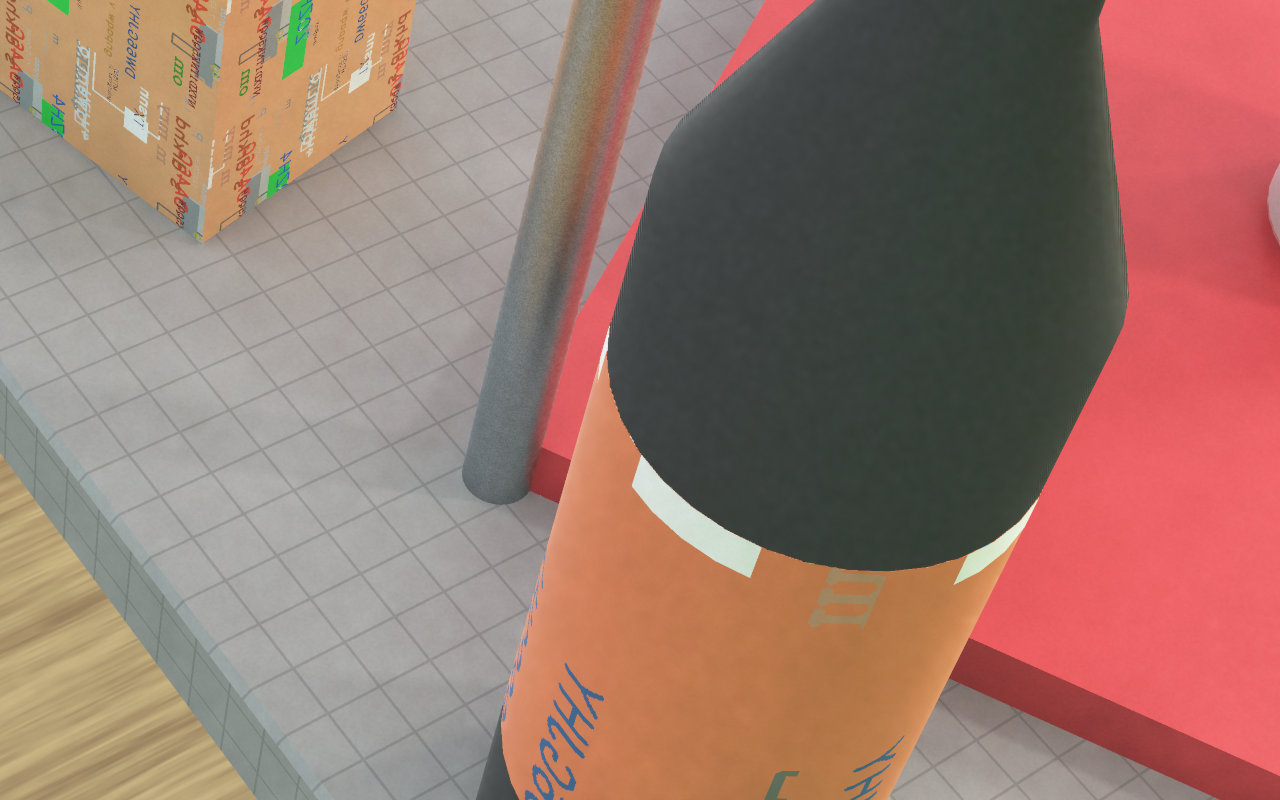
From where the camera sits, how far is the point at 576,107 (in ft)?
1.692

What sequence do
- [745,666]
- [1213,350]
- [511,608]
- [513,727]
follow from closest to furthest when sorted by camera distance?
[745,666] → [513,727] → [511,608] → [1213,350]

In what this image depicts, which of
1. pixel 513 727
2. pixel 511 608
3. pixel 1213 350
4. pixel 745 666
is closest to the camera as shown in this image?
pixel 745 666

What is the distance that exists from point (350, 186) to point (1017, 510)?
0.901 ft

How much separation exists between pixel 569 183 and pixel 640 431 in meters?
0.114

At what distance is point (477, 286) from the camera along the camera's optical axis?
2.127ft

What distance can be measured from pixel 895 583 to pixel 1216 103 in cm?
33.2

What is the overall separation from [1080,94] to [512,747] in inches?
7.51

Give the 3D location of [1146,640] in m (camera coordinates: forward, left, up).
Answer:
(0.599, -0.111, -0.053)

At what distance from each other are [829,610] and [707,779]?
54mm

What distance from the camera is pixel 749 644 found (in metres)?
0.439

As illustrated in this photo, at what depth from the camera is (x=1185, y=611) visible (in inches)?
23.86

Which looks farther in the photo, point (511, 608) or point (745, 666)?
point (511, 608)

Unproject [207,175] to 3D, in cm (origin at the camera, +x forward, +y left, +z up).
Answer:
(62.2, 9.9, 5.1)

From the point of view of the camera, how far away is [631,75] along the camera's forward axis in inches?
20.10

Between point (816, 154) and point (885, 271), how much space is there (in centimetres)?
1.9

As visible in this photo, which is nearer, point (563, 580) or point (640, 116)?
point (563, 580)

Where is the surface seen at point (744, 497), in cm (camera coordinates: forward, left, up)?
(41.5, -1.6, -1.5)

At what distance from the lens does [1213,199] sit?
27.37 inches

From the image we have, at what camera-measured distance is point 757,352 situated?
39.6 cm

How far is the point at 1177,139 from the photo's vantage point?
707mm

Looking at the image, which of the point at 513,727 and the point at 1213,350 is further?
the point at 1213,350

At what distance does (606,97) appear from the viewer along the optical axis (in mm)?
512
